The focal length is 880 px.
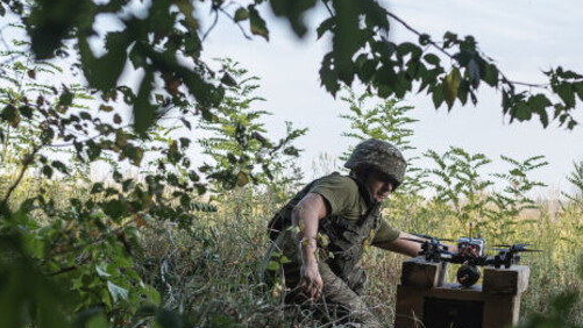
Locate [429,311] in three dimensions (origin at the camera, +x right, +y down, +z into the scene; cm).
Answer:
(91, 96, 568)

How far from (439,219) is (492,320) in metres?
2.79

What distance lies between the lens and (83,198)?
6.69 m

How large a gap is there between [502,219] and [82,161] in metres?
5.61

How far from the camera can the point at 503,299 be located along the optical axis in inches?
217

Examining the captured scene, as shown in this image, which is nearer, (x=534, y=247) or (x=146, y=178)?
(x=146, y=178)

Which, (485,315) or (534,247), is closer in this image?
(485,315)

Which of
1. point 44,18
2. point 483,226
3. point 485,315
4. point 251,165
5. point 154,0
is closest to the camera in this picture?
point 44,18

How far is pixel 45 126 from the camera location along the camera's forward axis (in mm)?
2926

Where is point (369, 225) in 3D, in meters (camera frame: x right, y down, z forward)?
(0.54, 0.43, 6.08)

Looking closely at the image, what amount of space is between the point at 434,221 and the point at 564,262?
1.33m

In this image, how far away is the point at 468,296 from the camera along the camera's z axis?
18.4ft

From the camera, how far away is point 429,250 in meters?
5.83

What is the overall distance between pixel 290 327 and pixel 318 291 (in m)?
1.09

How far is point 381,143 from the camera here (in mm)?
6020

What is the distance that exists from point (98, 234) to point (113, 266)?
136 mm

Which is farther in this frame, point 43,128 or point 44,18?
point 43,128

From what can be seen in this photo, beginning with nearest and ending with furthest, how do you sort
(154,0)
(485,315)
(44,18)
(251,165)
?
(44,18)
(154,0)
(251,165)
(485,315)

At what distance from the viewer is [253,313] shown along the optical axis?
11.6 ft

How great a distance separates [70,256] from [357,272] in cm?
335

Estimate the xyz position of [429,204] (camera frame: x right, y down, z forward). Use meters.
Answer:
(1.34, 0.39, 8.42)

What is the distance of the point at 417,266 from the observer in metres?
5.53

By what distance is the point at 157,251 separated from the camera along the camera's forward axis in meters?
5.64
